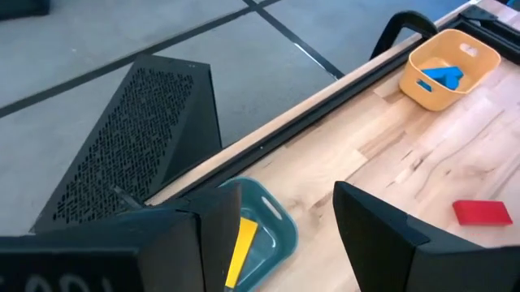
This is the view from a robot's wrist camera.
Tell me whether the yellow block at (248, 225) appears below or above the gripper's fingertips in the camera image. below
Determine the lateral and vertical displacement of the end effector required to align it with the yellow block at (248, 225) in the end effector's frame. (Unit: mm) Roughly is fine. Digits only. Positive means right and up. -28, -135
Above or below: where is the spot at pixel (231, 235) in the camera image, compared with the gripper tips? below
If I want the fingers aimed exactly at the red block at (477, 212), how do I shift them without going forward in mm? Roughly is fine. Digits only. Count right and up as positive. 274, -142
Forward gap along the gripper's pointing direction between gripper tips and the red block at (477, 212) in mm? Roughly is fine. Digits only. 200
